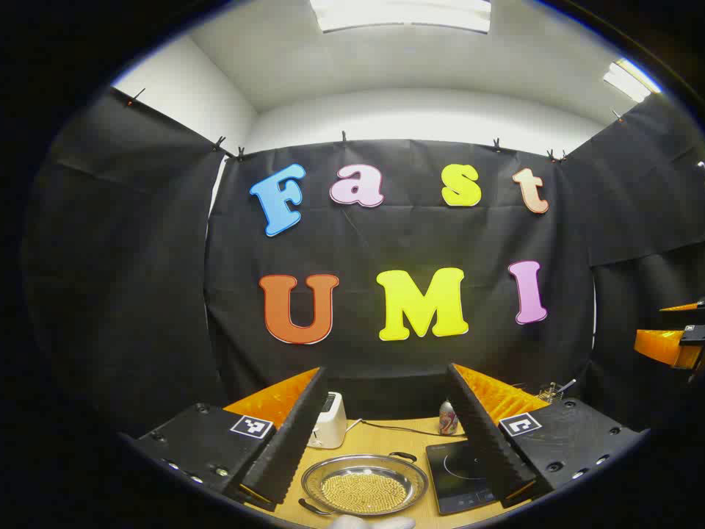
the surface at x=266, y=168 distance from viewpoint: 98 centimeters
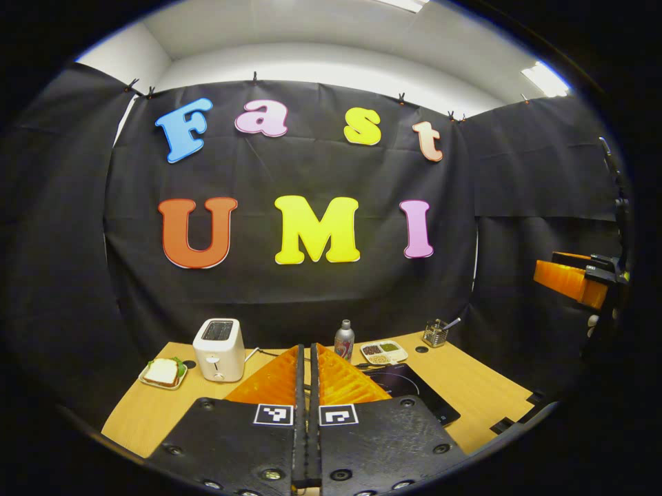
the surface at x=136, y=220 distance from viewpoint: 59 centimeters
